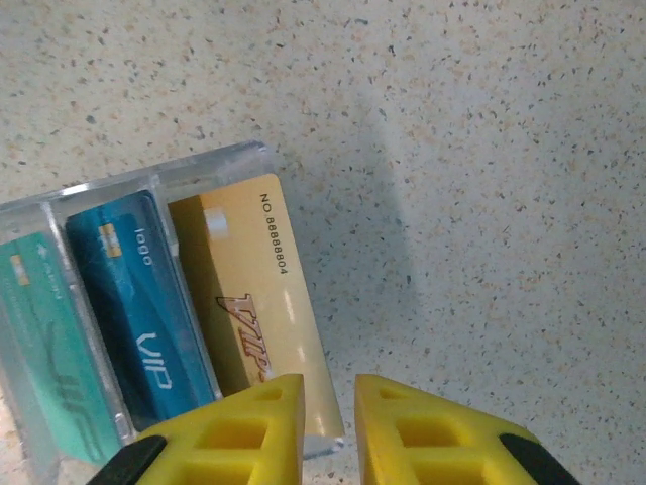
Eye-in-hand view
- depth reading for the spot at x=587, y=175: 216 millimeters
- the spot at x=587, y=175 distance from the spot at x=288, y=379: 212 millimeters
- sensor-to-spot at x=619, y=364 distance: 232 millimeters
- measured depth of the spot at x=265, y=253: 120 millimeters
